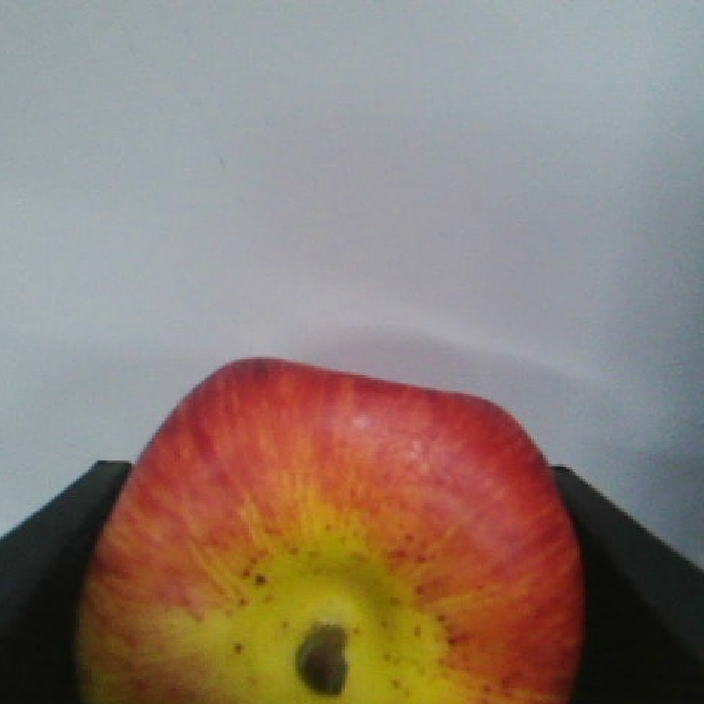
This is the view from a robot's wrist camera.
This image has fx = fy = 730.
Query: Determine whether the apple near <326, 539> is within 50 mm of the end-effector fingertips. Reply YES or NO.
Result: YES
